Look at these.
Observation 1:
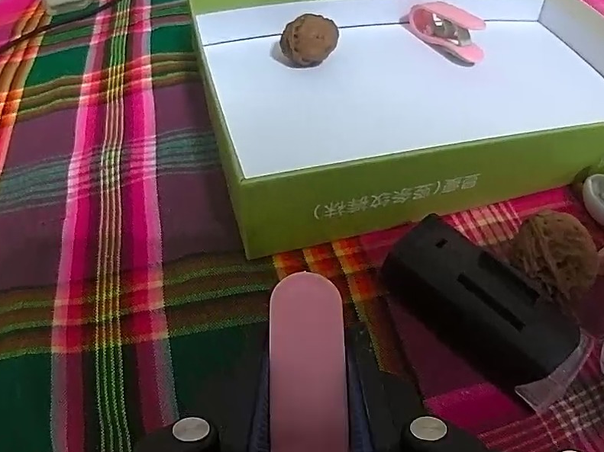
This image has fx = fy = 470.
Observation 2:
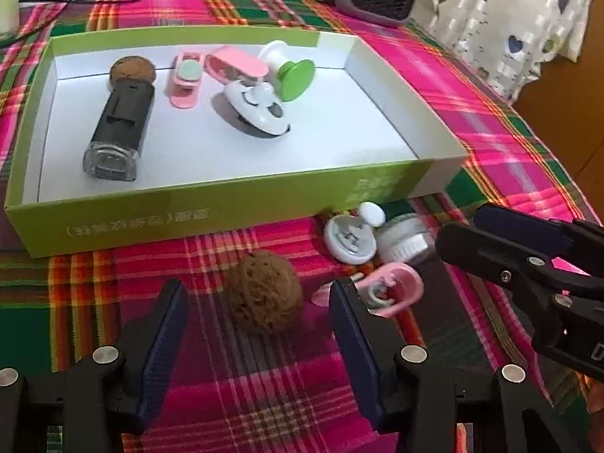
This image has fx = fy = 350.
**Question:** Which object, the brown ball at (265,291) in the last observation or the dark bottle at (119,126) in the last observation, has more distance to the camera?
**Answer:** The dark bottle.

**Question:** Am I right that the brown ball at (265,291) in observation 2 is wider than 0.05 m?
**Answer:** No.

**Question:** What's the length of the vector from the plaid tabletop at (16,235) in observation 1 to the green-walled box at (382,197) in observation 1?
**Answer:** 0.136 m.

